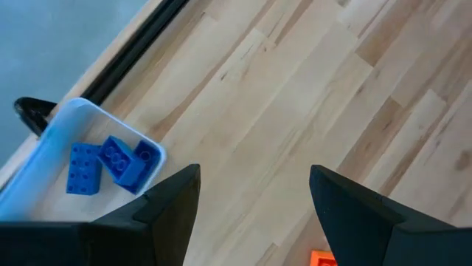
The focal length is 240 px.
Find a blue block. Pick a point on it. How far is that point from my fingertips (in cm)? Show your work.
Where the fingertips would meet: pixel (259, 177), depth ≈ 11.0 cm
Blue block: pixel (84, 176), depth ≈ 30.2 cm
Ahead = object depth - fingertip depth = 30.2 - 11.0 = 19.2 cm
Right of the fingertips ≈ -20.5 cm
Down from the fingertips ≈ 3.3 cm
Distance = √(ahead² + right² + down²) = √(19.2² + (-20.5)² + 3.3²) = 28.3 cm
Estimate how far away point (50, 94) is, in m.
1.184
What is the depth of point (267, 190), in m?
0.341
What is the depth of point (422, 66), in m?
0.366
